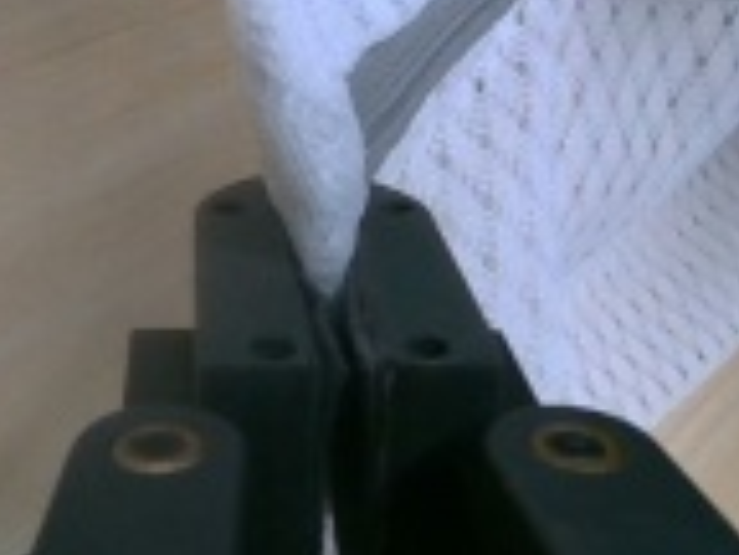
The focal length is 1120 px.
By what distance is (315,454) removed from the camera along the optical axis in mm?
80

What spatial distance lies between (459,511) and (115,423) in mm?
25

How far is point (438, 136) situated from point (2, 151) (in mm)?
62

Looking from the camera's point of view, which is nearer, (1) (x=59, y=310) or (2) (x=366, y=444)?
(2) (x=366, y=444)

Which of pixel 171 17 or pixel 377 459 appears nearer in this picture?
pixel 377 459

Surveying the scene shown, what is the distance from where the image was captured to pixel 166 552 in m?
0.062

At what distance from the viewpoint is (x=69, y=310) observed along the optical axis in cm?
13.0

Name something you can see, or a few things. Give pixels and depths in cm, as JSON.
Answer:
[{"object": "grey zipper", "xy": [443, 48], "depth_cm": 12.9}]

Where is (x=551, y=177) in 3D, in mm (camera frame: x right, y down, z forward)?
(28, -16, 181)

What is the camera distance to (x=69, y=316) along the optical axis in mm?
130

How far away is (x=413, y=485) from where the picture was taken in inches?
3.15

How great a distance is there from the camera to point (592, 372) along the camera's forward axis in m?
0.195

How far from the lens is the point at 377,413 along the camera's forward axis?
79 millimetres

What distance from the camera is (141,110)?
14.2 centimetres

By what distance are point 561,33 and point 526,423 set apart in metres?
0.114

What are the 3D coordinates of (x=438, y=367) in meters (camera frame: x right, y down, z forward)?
(0.004, 0.006, 0.078)

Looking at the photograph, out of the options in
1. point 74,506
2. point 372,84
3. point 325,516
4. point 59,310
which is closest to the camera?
point 74,506
